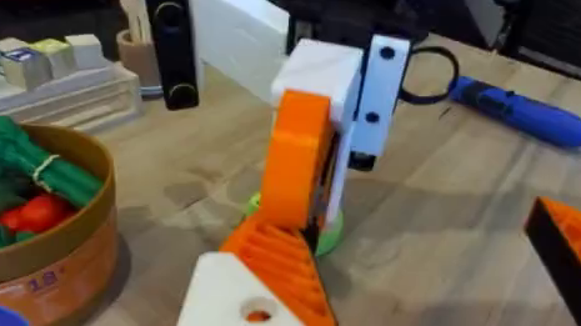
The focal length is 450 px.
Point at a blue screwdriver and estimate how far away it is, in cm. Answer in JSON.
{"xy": [519, 108], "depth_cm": 63.3}
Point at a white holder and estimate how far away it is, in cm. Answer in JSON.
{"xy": [66, 104], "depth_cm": 48.7}
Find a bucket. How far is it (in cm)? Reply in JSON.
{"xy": [31, 260], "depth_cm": 24.9}
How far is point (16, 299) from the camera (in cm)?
25.8
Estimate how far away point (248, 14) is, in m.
0.269
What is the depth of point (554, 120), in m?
0.610
